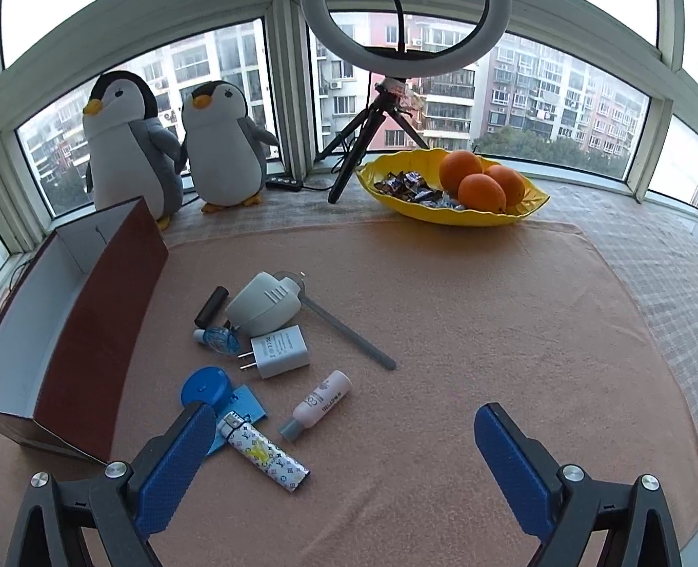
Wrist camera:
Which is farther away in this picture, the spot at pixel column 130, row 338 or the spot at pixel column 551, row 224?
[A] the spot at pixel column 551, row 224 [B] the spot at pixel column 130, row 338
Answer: [A] the spot at pixel column 551, row 224
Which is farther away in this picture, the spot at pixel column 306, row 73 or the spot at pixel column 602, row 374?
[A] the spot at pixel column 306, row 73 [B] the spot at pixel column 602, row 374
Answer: [A] the spot at pixel column 306, row 73
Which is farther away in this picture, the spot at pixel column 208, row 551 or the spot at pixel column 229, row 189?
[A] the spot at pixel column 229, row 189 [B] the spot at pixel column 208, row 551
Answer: [A] the spot at pixel column 229, row 189
